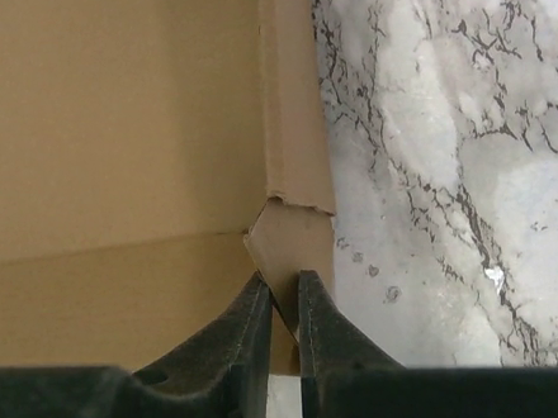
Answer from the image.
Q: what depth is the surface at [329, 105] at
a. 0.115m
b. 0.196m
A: b
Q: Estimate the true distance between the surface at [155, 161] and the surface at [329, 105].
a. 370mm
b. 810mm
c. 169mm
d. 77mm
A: d
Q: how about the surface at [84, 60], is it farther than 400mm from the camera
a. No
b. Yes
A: a
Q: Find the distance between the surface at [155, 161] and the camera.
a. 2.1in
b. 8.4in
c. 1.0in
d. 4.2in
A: b
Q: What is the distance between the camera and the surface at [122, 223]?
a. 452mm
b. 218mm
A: b
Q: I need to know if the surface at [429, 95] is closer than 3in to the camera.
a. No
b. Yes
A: a
